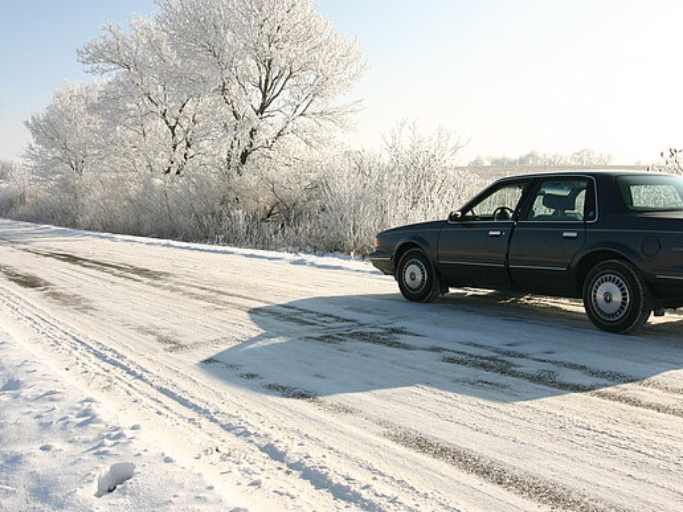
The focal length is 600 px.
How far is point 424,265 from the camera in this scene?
304 inches

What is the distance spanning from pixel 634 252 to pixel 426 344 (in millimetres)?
2118

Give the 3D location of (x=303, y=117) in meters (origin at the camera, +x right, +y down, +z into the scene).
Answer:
(-1.54, -5.54, 23.83)

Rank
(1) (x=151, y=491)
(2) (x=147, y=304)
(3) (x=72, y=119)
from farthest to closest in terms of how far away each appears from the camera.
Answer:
(3) (x=72, y=119) > (2) (x=147, y=304) > (1) (x=151, y=491)

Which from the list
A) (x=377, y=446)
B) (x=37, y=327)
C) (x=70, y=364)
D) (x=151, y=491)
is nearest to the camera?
(x=151, y=491)

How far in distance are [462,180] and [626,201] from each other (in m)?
11.6

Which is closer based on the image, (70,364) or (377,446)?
(377,446)

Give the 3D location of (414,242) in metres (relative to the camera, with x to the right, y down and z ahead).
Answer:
(0.95, -0.17, 7.86)

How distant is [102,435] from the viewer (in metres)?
3.22

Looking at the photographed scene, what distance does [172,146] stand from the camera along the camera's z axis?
95.5 feet

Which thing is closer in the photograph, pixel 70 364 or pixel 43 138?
pixel 70 364

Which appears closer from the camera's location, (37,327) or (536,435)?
(536,435)

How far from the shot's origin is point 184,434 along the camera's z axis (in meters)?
3.36

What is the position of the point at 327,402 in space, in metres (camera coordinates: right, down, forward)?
(-0.10, 0.98, 3.94)

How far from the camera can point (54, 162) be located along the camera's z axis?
38633 mm

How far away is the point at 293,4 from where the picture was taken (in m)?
24.0

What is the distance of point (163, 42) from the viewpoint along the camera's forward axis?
28580 mm

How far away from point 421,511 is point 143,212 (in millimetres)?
25930

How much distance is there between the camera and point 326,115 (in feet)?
78.9

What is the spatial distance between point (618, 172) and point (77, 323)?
6003 mm

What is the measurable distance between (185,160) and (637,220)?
25.2 metres

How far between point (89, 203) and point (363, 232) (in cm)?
2103

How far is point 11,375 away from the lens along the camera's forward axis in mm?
4376
